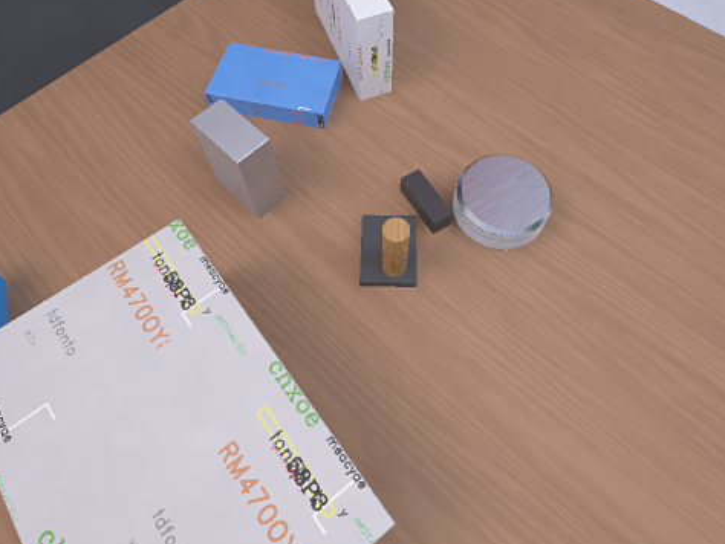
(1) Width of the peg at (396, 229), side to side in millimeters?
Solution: 21
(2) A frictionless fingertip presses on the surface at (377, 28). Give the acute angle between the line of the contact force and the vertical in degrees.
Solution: 90
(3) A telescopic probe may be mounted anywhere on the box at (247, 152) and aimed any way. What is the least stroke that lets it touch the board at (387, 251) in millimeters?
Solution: 76
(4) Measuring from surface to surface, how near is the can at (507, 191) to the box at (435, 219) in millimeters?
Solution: 5
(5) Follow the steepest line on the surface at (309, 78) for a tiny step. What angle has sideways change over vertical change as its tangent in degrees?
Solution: 90
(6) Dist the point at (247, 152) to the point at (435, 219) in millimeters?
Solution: 171
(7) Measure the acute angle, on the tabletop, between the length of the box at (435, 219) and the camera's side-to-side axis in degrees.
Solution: 60
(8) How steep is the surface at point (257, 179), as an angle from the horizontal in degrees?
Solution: 90
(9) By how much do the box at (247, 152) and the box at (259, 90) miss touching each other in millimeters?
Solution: 54
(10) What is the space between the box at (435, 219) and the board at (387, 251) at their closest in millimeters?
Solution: 5
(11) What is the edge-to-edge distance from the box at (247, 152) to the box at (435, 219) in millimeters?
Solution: 108
